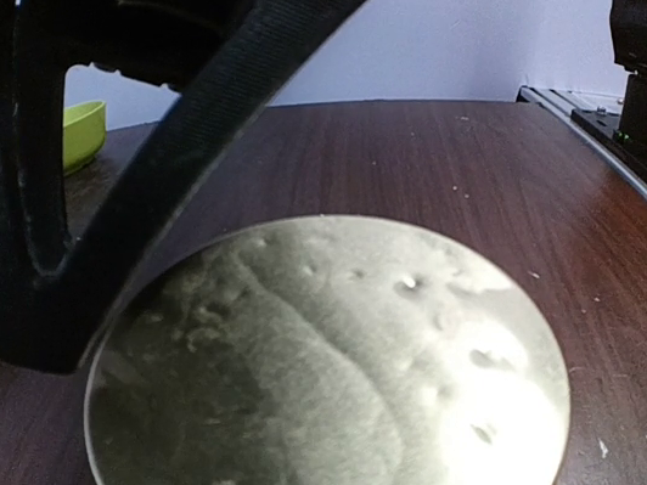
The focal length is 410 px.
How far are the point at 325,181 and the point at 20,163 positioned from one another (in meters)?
0.222

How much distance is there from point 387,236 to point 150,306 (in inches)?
1.99

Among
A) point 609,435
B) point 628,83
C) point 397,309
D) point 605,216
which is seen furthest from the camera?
point 628,83

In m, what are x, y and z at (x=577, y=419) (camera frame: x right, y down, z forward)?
(0.085, 0.059, 0.110)

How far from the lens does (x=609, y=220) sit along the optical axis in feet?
0.668

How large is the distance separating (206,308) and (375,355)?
0.106 ft

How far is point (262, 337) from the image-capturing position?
0.067 meters

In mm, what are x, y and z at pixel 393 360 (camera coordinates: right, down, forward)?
(11, 18, 60)

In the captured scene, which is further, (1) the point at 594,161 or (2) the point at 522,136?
(2) the point at 522,136

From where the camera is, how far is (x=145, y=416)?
5.4cm

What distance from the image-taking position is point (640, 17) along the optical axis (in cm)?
20.1

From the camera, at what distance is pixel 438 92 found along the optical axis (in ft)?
1.543

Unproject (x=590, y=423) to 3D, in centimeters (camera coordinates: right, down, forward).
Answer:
(9.0, 6.0, 10.8)

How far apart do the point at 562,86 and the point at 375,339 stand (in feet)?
1.763

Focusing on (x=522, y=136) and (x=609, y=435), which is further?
(x=522, y=136)

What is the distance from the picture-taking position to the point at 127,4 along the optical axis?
0.052 metres

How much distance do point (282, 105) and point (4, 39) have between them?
0.410 meters

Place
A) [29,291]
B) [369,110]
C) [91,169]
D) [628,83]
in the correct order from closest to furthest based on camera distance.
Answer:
[29,291] → [628,83] → [91,169] → [369,110]

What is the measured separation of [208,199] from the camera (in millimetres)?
261

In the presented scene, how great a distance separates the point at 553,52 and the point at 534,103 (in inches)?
4.17

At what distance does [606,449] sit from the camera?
0.324ft

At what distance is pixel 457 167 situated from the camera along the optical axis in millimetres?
269

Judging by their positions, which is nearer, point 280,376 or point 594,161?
point 280,376
